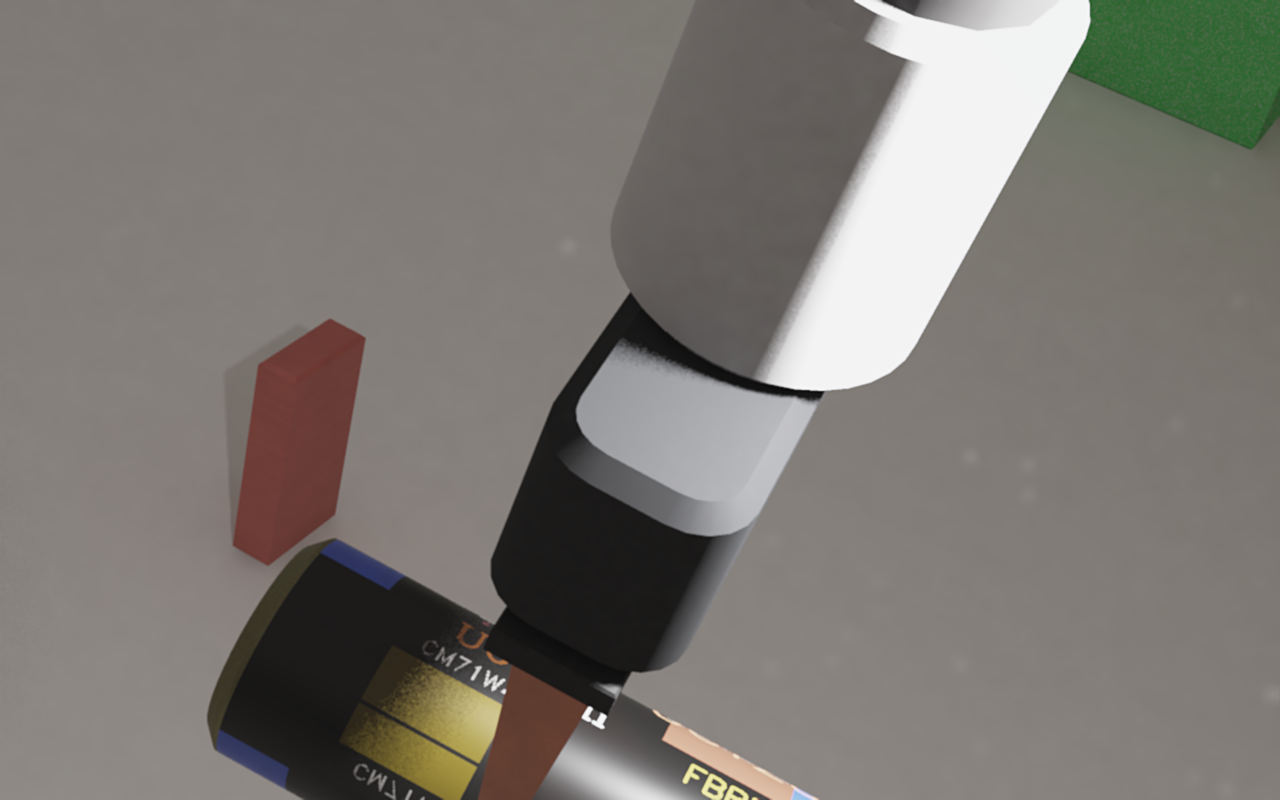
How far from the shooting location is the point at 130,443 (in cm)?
200.7

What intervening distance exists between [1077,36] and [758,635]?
1.687 m

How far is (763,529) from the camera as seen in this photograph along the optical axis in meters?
2.111

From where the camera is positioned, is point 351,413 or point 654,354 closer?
point 654,354

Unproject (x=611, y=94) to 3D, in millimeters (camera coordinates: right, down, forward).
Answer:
(-37, -399, 2804)

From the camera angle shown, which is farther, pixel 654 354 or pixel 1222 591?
pixel 1222 591

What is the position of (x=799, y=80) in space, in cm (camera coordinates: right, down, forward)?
(2.3, -4.5, 30.5)

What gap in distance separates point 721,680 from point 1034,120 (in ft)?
5.327

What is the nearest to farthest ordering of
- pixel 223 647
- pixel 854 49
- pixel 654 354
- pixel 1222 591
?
pixel 854 49 → pixel 654 354 → pixel 223 647 → pixel 1222 591

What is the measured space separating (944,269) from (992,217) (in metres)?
2.461

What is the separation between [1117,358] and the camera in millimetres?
2532

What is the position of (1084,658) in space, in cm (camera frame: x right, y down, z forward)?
(42.5, 24.7, 205.5)

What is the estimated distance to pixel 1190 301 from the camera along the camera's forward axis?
2.686 m

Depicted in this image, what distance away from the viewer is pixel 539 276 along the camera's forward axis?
2.402 metres

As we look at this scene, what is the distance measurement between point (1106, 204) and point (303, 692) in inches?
99.45

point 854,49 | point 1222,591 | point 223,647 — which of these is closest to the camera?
point 854,49

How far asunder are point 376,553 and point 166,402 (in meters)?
0.280

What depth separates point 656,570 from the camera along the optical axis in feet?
1.085

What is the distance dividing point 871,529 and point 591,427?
1842 millimetres

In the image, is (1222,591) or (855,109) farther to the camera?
(1222,591)

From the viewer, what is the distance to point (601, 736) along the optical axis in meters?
0.450

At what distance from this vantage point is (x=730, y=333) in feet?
1.105

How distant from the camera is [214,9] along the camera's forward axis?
275.6 cm
